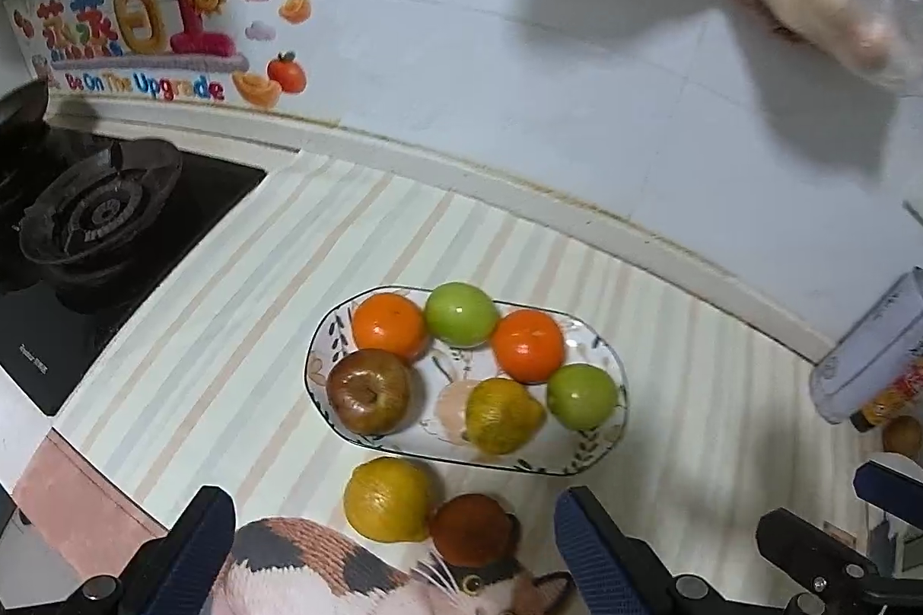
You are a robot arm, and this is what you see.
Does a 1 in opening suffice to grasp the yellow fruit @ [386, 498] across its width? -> no
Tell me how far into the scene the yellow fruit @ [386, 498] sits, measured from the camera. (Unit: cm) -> 29.9 cm
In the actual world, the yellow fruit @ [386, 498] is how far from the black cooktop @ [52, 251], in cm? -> 51.0 cm
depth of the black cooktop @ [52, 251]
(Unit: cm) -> 46.5 cm
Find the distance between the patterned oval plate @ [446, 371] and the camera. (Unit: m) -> 0.403 m
